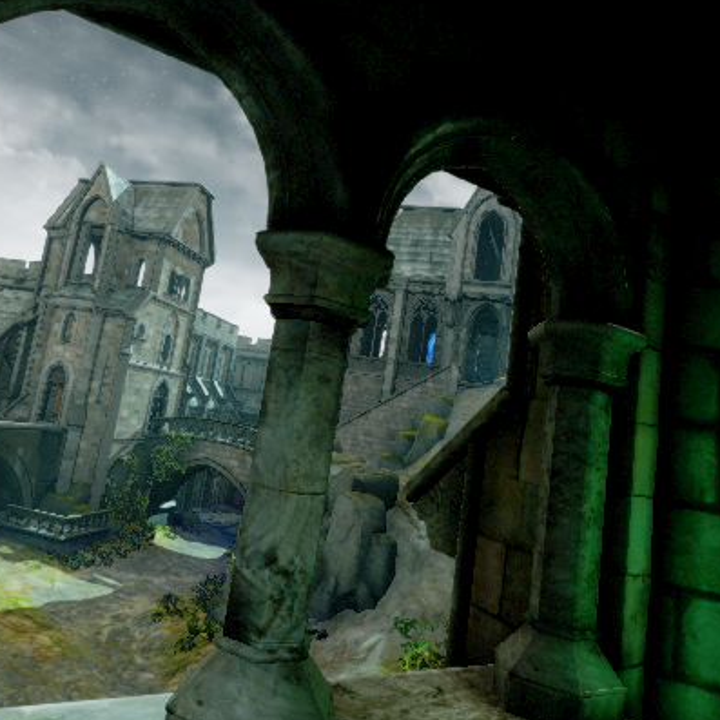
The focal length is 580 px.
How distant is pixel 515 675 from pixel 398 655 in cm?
1763

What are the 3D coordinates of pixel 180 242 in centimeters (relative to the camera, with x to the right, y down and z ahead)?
(-1223, -804, 3806)

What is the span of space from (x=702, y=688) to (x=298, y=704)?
1792 millimetres

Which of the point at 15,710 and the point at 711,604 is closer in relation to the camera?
the point at 15,710

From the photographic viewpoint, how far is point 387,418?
34948mm

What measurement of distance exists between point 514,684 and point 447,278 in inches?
1433

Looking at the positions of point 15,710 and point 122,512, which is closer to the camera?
point 15,710

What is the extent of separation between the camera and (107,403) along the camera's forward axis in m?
34.6

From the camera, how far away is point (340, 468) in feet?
76.3

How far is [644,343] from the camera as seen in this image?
252 cm

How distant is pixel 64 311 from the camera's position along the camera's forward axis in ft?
117

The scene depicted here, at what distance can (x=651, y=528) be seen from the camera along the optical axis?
8.60 ft

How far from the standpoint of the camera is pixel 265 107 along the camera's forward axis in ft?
5.74

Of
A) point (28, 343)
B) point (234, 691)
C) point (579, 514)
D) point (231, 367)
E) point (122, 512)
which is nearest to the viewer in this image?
point (234, 691)

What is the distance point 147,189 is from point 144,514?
2204cm

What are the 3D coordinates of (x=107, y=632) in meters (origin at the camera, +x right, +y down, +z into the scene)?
(-9.76, 10.39, 22.43)

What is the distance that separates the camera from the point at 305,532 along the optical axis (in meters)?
1.75

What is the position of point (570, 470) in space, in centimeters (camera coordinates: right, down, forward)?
(85, 44, 246)

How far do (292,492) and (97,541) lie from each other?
3448 cm

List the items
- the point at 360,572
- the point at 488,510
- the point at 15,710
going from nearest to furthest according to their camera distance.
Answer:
the point at 15,710 < the point at 488,510 < the point at 360,572

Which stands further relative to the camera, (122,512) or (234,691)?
(122,512)

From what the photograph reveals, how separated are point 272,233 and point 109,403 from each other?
35788 mm

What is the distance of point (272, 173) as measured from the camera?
1799 millimetres
